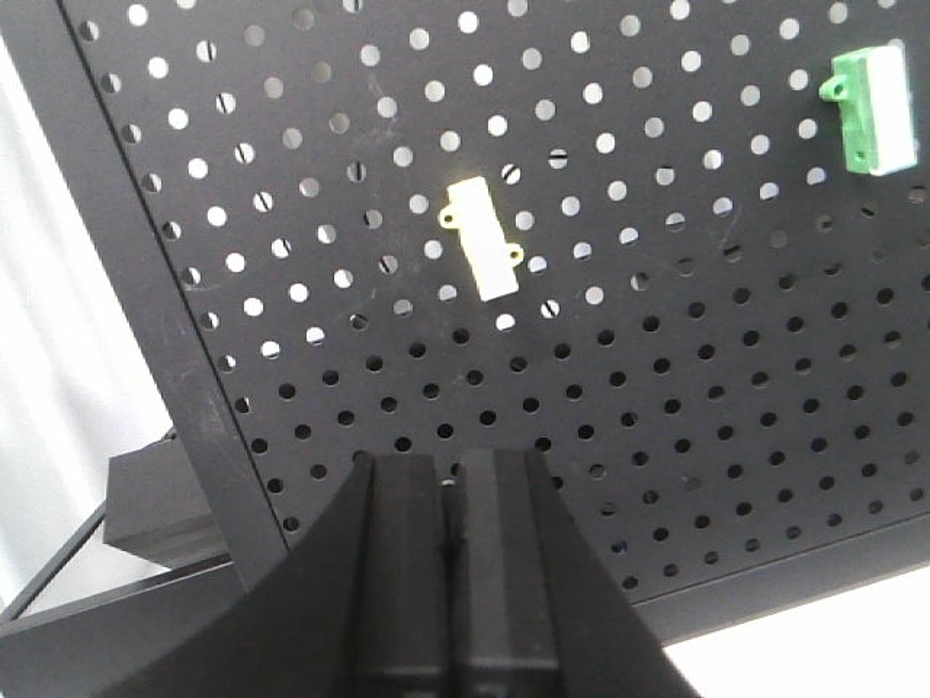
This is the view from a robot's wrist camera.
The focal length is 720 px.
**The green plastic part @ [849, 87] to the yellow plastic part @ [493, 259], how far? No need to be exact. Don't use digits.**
One hundred twenty millimetres.

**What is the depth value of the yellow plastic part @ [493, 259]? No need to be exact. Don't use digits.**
Two hundred eighteen millimetres.

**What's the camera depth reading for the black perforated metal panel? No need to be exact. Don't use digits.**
Two hundred thirty-one millimetres.

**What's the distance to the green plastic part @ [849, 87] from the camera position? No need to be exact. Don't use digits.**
Two hundred nineteen millimetres.

